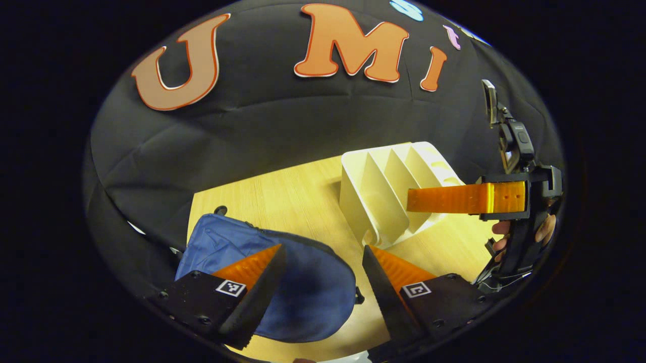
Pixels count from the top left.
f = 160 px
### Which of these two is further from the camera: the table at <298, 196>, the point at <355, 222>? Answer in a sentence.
Given the table at <298, 196> and the point at <355, 222>, the farther one from the lens is the table at <298, 196>.

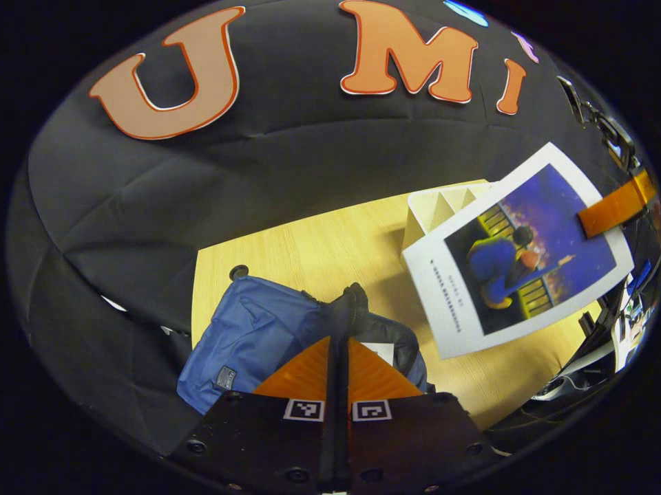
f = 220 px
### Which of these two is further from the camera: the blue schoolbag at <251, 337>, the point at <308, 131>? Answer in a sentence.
Given the blue schoolbag at <251, 337> and the point at <308, 131>, the farther one from the lens is the point at <308, 131>.

